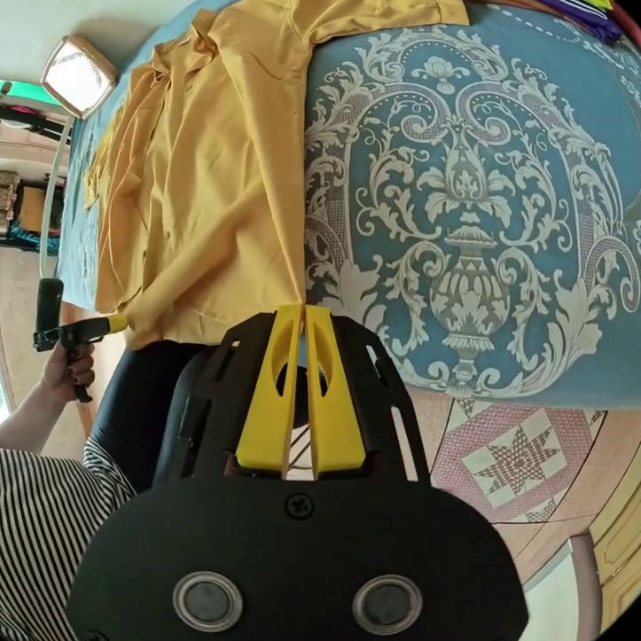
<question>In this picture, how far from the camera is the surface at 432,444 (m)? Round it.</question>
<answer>0.80</answer>
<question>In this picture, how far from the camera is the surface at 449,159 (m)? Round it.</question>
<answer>0.19</answer>
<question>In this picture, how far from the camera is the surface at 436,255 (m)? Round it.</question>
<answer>0.21</answer>
